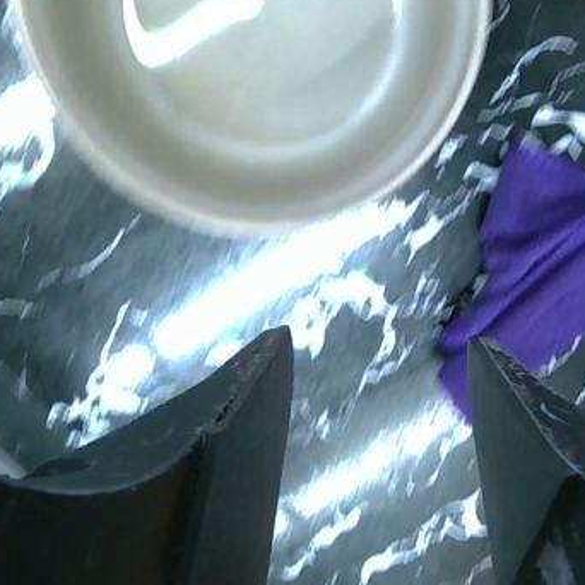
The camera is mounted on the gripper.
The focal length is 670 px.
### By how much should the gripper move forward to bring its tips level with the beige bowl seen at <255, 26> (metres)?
Around 0.151 m forward.

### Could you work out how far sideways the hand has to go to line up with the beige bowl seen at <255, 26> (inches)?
Maybe 2.0 in to the left.

